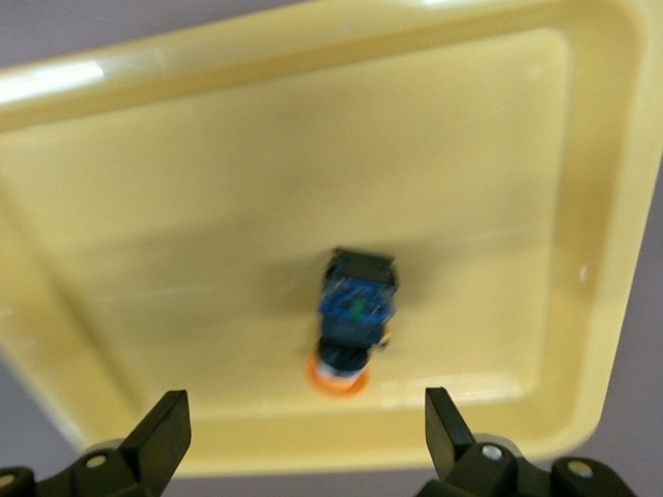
Query: the yellow tray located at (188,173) less than 9 inches from the end effector fingertips
(Y/N)
Result: Y.
